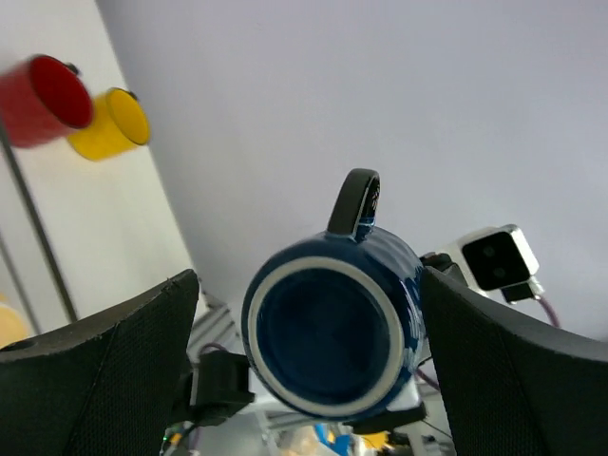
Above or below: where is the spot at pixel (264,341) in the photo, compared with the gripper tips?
The spot at pixel (264,341) appears below the gripper tips in the photo.
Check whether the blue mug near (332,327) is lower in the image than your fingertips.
Yes.
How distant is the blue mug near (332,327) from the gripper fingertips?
Looks like 2.7 cm.
